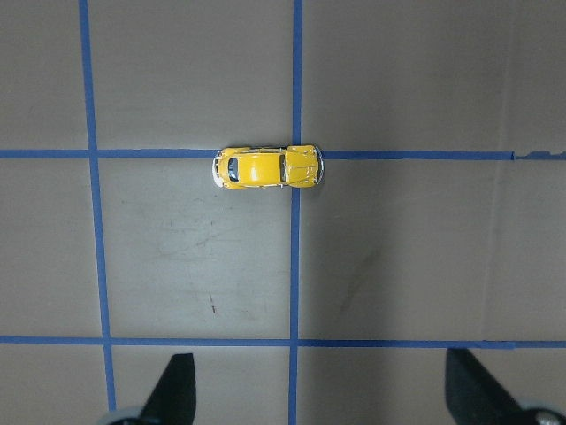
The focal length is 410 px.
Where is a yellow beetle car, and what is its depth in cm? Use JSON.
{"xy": [292, 166], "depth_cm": 44.9}
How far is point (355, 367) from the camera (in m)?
0.527
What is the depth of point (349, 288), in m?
0.508
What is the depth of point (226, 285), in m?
0.509
